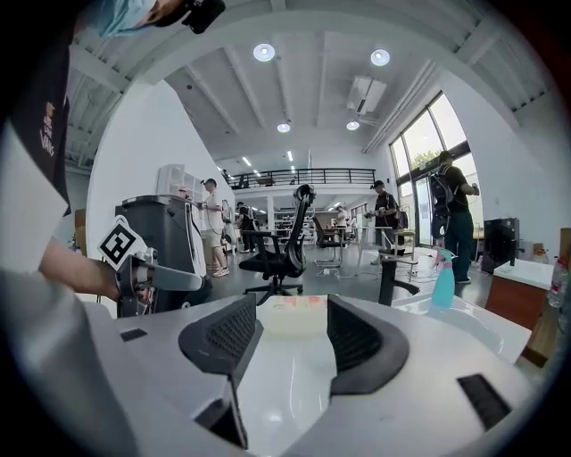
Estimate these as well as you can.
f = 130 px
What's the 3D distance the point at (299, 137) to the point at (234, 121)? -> 127.2 inches
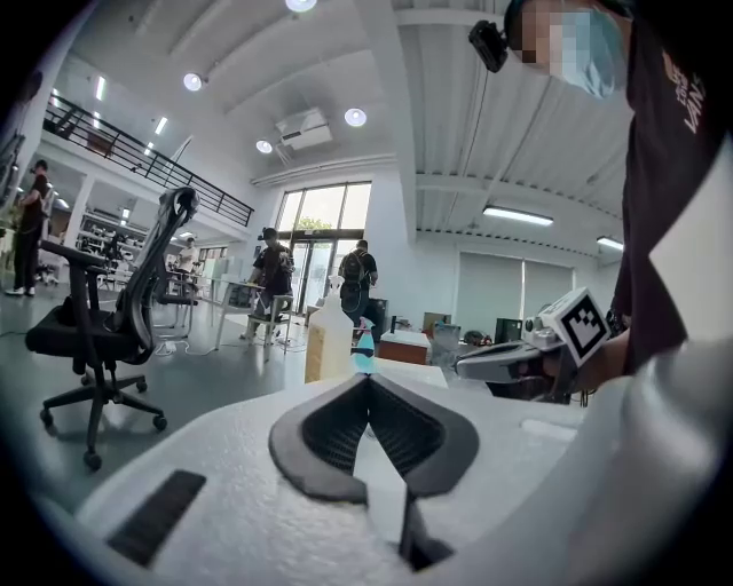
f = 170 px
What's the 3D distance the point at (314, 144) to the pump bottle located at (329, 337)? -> 244.8 inches
